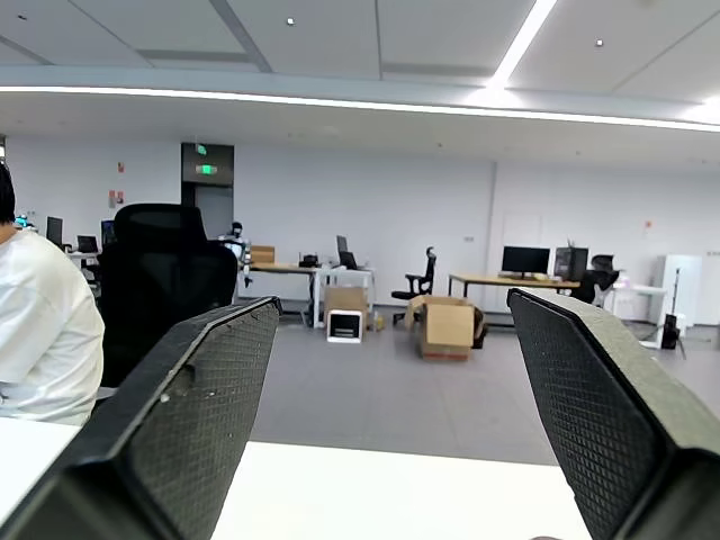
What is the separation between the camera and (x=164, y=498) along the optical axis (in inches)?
2.10

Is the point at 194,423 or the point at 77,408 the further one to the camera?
the point at 77,408

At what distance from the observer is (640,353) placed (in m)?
0.06

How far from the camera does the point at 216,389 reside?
2.64 inches

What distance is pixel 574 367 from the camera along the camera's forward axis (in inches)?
2.63

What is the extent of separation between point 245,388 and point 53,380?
104.7cm

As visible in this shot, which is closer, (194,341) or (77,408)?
(194,341)

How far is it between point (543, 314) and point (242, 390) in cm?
7.1

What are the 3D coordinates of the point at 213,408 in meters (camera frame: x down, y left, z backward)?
(0.023, 0.031, -0.066)

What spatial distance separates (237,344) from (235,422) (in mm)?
17

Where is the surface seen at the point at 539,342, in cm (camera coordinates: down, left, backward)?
(1.3, -4.0, -8.0)

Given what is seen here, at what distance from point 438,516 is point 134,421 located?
409 millimetres

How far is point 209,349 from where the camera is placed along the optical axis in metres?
0.07

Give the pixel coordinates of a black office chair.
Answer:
(170, 282)

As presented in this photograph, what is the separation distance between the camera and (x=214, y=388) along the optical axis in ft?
0.22

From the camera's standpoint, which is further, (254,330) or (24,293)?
(24,293)

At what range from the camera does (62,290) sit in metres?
0.80

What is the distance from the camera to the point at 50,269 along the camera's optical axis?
78.4cm
